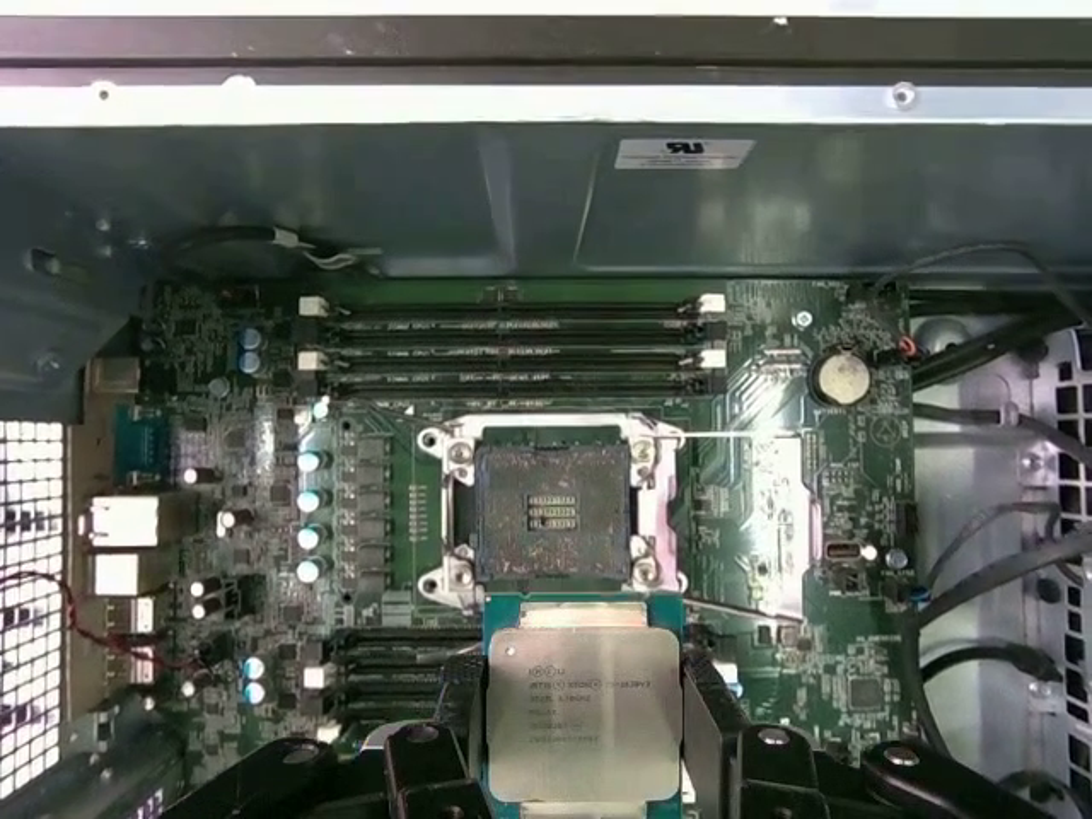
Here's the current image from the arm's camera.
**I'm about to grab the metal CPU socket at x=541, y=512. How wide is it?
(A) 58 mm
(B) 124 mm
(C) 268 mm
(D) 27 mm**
A

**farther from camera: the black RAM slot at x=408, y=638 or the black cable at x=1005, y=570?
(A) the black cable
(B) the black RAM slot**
B

